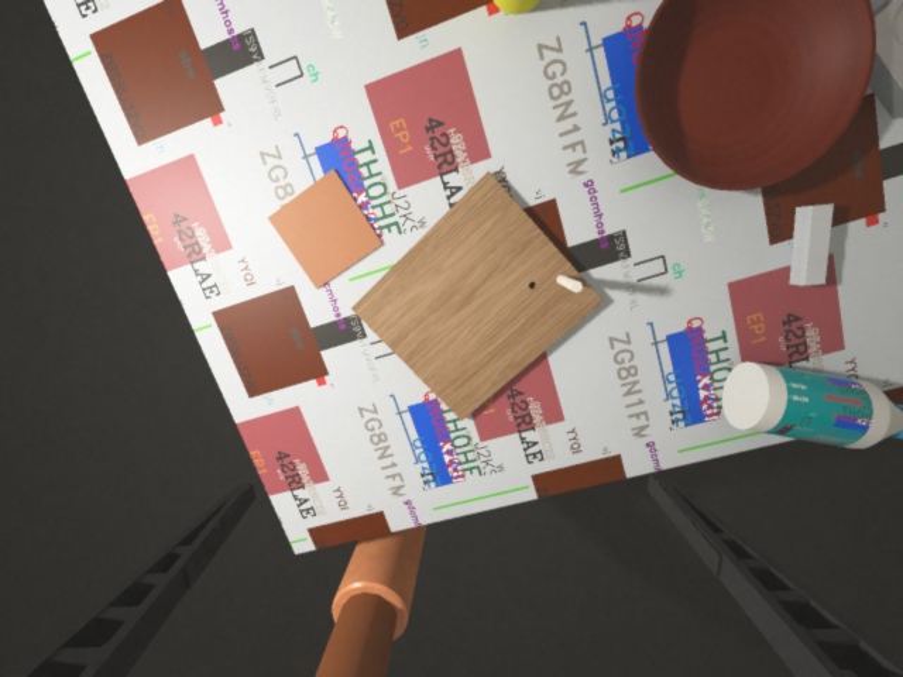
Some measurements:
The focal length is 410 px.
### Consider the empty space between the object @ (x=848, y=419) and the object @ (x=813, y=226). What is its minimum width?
approximately 0.074 m

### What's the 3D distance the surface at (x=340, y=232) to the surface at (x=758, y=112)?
approximately 0.380 m

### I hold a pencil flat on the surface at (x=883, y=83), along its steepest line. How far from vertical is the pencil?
approximately 0 degrees

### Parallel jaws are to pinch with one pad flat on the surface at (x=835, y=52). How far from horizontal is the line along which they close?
approximately 44 degrees

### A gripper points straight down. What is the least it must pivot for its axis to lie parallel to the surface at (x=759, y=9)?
approximately 58 degrees

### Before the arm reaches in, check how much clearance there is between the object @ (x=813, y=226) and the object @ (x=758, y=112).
approximately 0.042 m

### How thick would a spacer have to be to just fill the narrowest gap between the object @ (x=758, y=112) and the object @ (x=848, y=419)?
approximately 0.150 m

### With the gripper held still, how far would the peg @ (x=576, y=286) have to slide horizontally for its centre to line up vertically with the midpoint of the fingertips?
approximately 0.085 m

